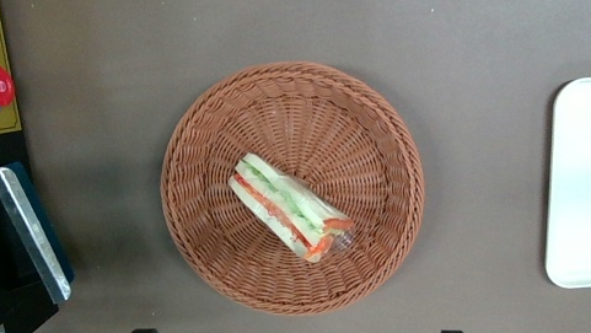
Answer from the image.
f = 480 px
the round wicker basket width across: 29.2 cm
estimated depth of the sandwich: 49.0 cm
